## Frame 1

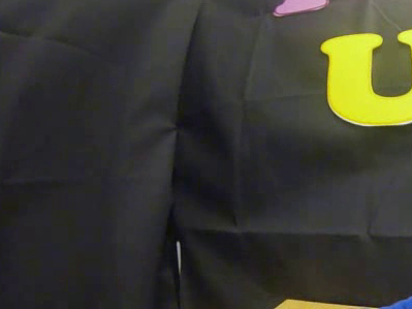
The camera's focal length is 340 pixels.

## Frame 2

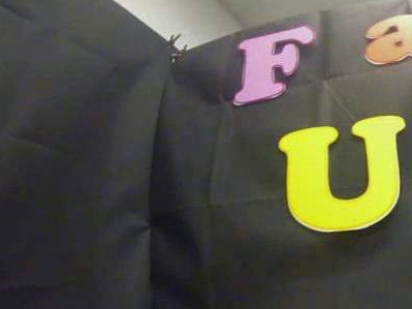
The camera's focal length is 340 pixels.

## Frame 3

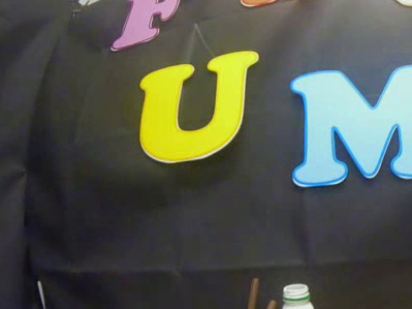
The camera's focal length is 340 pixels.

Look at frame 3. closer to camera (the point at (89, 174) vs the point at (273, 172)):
point at (273, 172)
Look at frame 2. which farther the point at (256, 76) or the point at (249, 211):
point at (256, 76)
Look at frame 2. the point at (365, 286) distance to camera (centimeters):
58.6
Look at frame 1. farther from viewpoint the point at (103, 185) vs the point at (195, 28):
point at (195, 28)
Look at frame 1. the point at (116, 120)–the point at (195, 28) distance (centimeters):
47.0
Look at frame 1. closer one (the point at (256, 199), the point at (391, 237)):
point at (391, 237)
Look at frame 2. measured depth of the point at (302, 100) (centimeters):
88.8
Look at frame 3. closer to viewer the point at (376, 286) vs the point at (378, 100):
point at (376, 286)
